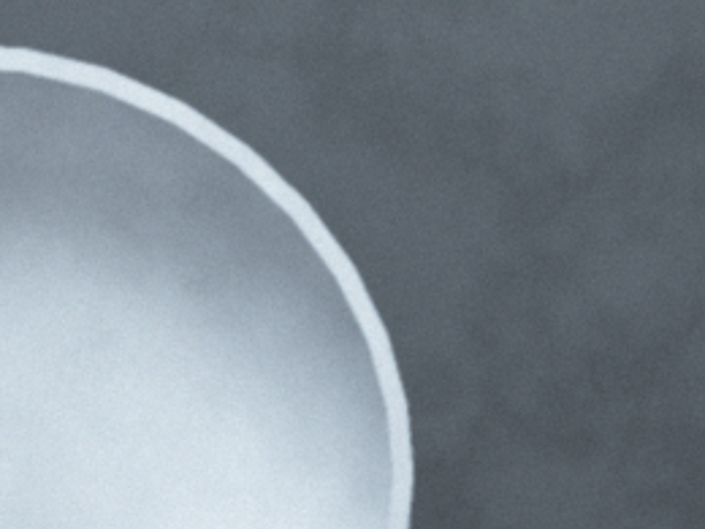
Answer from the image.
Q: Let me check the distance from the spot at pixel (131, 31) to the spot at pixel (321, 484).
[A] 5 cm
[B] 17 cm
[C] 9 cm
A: C
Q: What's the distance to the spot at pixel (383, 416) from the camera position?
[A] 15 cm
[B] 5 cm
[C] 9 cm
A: A
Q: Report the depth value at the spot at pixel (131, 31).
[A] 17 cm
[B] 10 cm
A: A
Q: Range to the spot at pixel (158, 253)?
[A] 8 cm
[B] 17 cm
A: B
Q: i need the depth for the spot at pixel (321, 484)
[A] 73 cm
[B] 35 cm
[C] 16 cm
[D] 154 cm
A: C
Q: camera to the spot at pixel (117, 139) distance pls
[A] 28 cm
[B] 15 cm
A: B
